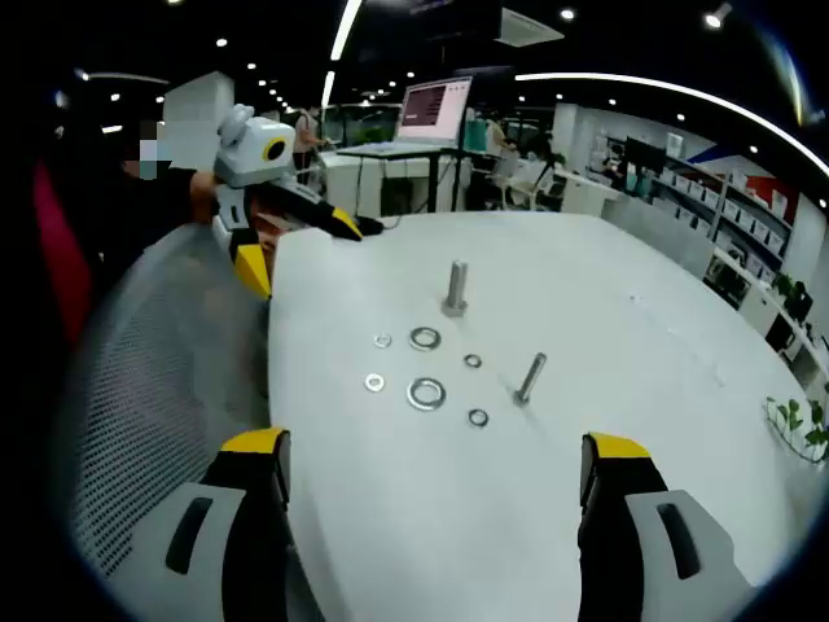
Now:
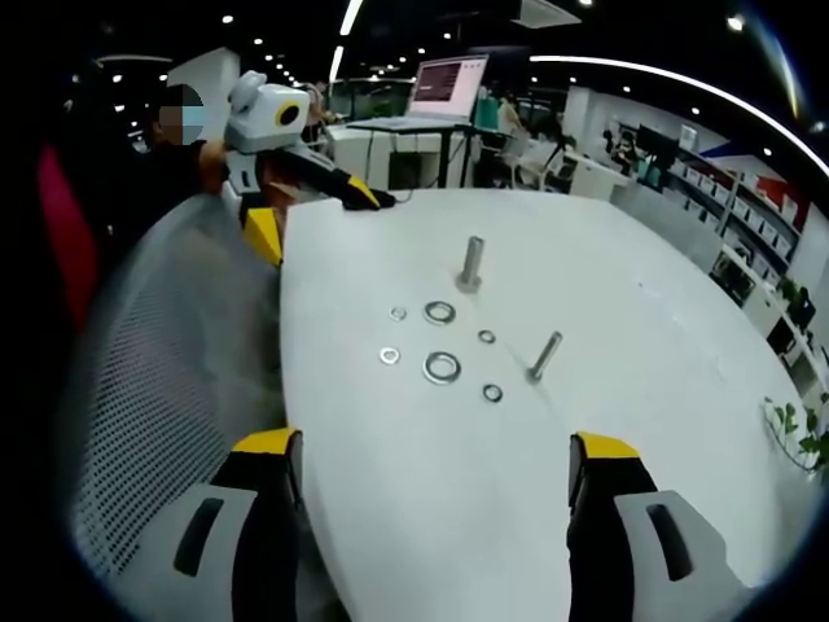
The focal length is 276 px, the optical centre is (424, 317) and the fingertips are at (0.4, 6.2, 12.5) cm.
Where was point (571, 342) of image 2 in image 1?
[559, 361]
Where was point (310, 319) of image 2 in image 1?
[298, 348]
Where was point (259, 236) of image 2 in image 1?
[249, 272]
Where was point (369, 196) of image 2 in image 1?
[353, 227]
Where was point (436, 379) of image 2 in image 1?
[420, 405]
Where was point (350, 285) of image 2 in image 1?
[336, 314]
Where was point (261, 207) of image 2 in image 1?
[250, 244]
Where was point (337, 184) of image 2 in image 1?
[322, 216]
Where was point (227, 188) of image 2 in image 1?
[217, 222]
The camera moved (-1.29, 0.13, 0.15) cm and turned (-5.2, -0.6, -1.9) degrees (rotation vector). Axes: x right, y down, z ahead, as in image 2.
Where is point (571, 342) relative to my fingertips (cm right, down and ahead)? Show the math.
Match in image 1: (559, 361)
Lens distortion: too large to triangulate
Depth ~ 28.4 cm
Right of the camera ~ 17.0 cm
Down from the camera ~ 2.9 cm
Offset = (right, down, depth) - fingertips = (17.0, 2.9, 28.4) - (0.4, 6.2, 12.5) = (16.6, -3.3, 15.9) cm
Is that point where the fingertips would close? no
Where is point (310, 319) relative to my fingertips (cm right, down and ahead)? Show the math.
Match in image 1: (298, 348)
Lens distortion: small
Without the rotation = (298, 348) rotated by (5.2, 0.6, 1.9) degrees = (302, 319)
Shift in x = 302 - 310 = -8 px, too small to triangulate
Depth ~ 28.2 cm
Right of the camera ~ -12.4 cm
Down from the camera ~ 0.2 cm
Offset = (right, down, depth) - fingertips = (-12.4, 0.2, 28.2) - (0.4, 6.2, 12.5) = (-12.8, -6.0, 15.7) cm
Is that point where the fingertips would close? no
